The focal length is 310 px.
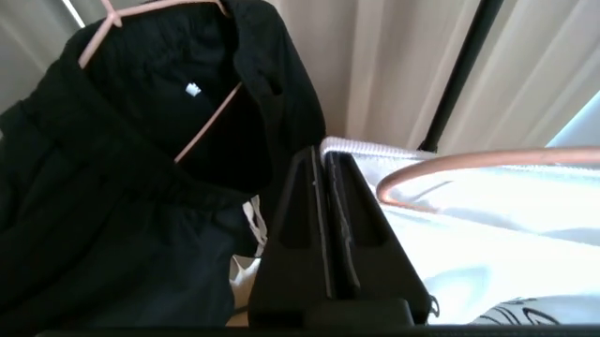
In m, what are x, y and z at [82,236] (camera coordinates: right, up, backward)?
(-0.152, -0.048, -0.213)

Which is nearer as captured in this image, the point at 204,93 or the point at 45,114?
the point at 45,114

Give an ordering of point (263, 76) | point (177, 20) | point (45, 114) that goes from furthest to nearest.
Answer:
point (263, 76), point (177, 20), point (45, 114)

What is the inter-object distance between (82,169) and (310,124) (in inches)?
13.88

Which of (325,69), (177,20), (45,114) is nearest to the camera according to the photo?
(45,114)

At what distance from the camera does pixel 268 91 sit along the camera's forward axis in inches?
14.35

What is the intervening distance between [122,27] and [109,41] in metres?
0.014

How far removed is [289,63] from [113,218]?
0.285 metres

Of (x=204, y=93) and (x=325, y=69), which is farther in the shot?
(x=325, y=69)

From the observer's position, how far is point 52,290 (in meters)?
0.205

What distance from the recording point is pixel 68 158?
0.638 feet

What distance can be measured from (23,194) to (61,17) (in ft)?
1.125

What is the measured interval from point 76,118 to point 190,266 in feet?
0.578

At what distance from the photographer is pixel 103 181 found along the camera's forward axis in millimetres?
214

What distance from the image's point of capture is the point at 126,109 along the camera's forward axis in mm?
240

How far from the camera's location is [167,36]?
255mm

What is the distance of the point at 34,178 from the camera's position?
18.7cm

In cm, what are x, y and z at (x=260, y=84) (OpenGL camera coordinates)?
(-4.2, 9.6, -34.6)

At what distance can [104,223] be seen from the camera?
224 mm

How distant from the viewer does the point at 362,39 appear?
0.575 metres

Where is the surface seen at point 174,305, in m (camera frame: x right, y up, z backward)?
(-0.121, -0.135, -0.297)

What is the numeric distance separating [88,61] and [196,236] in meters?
0.179

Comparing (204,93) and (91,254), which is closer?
(91,254)
